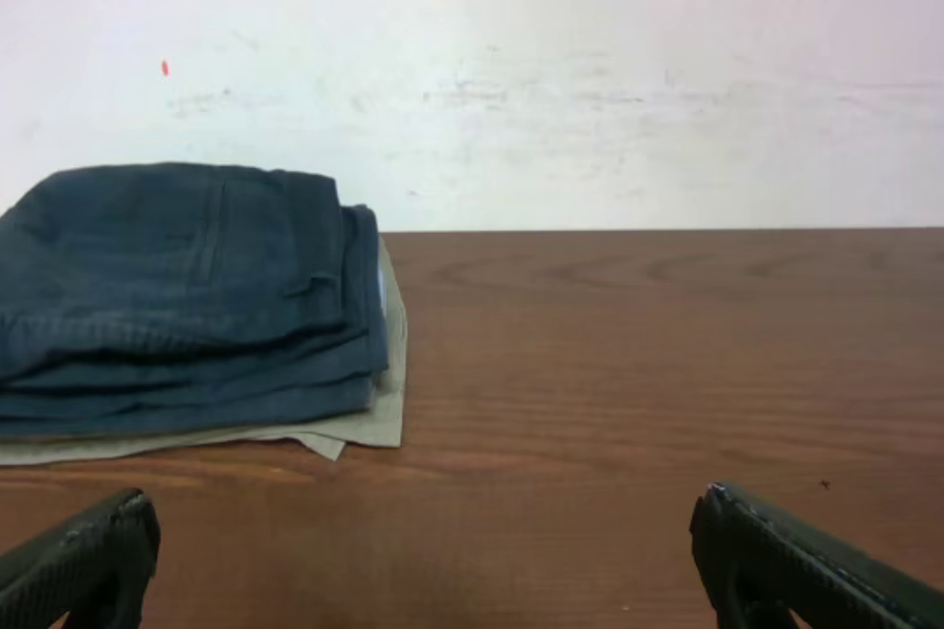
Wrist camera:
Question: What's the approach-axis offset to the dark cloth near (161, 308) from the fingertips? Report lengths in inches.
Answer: 8.9 in

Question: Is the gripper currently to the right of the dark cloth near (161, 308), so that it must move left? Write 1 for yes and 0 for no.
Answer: 1

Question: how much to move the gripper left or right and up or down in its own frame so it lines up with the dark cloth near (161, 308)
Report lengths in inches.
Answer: 6.1 in left, then 2.7 in down

